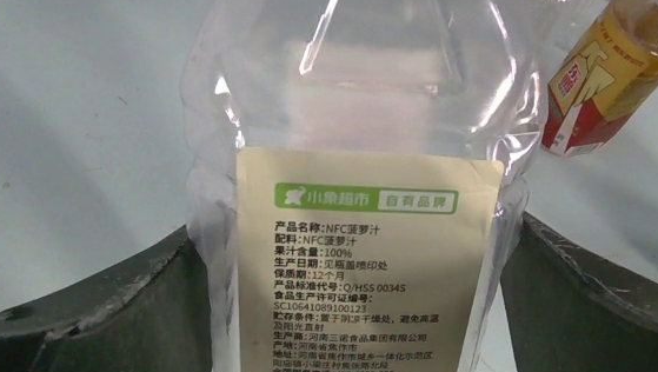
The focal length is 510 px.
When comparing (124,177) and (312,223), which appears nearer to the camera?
(312,223)

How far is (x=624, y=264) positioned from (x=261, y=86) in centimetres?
38.9

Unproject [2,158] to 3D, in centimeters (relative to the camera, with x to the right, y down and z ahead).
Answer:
(-24.4, -2.2, 40.2)

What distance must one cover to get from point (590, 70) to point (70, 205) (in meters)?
0.40

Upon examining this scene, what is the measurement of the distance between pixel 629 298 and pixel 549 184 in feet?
1.25

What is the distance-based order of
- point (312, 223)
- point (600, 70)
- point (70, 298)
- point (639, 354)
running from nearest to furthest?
point (639, 354) < point (70, 298) < point (312, 223) < point (600, 70)

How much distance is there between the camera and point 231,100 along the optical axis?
113 mm

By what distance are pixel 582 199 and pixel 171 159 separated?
1.128 feet

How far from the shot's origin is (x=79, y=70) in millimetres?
445

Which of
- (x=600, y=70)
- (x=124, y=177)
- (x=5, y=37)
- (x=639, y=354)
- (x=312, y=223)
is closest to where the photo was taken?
(x=639, y=354)

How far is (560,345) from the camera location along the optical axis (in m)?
0.09

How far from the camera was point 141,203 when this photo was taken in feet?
1.28

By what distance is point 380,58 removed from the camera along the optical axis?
4.35 inches

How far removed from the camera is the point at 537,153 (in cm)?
43.5

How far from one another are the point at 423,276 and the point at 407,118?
3.5cm

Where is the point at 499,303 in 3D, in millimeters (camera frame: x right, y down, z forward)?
(128, 88, 374)

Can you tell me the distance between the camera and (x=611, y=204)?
0.42 metres

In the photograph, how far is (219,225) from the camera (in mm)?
118

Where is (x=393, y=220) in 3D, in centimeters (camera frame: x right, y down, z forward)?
(1.4, 0.7, 10.9)

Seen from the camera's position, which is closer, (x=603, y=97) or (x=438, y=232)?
(x=438, y=232)

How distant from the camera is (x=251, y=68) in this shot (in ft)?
0.37

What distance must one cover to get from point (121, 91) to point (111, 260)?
150 millimetres

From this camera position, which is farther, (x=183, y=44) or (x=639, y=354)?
(x=183, y=44)
